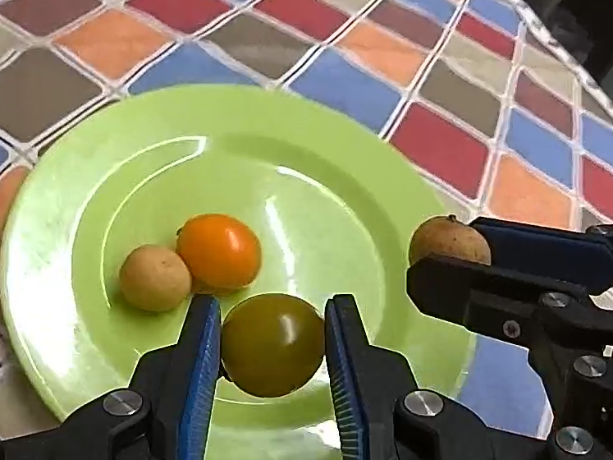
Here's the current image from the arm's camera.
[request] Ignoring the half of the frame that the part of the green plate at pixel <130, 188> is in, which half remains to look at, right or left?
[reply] Right.
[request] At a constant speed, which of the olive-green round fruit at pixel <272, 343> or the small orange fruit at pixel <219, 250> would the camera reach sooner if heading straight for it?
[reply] The olive-green round fruit.
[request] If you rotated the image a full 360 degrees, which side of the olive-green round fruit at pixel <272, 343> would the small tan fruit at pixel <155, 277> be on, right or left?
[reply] Left.
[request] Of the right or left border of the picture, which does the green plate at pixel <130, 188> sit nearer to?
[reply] Left.
